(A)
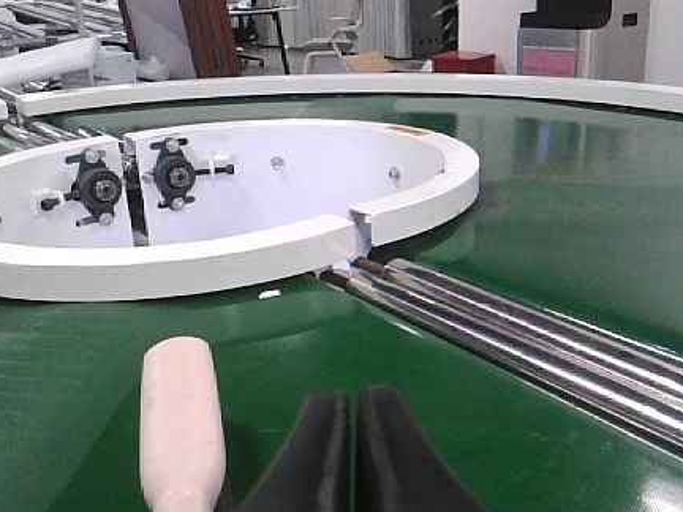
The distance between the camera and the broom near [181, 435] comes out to 35.7 cm.
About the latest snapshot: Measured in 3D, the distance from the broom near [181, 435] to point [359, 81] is 139.6 cm.
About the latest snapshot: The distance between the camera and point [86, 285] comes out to 63.3 cm.
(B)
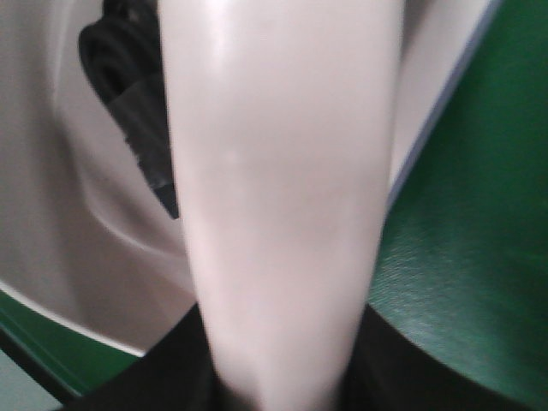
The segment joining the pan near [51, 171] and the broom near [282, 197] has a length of 13.6 cm.
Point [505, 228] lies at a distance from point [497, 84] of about 5.8 cm.
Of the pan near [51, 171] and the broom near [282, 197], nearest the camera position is the broom.
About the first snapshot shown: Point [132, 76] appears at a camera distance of 206.4 cm.
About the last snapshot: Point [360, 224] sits 8.0 cm from the camera.
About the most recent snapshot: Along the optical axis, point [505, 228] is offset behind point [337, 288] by 9.5 cm.
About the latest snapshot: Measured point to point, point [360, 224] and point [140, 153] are 10.5 cm apart.
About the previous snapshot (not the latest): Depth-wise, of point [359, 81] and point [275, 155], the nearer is point [275, 155].
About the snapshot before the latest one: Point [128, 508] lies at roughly 39.9 cm from the camera.
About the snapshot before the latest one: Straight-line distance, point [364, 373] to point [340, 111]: 104.7 cm.
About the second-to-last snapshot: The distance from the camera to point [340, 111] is 150.2 cm.
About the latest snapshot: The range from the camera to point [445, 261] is 18.4 cm.
